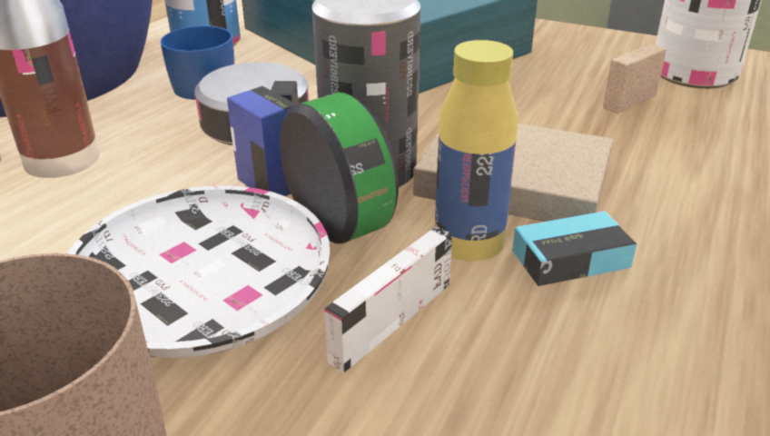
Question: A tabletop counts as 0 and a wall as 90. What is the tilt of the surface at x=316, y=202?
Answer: 90 degrees

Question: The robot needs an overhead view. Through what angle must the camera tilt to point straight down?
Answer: 56 degrees

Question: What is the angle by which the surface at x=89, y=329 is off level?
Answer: 89 degrees

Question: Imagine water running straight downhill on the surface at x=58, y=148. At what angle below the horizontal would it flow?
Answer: 90 degrees

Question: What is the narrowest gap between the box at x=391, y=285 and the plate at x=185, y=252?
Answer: 2.6 centimetres

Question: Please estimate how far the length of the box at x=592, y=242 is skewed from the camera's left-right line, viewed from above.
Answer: 16 degrees

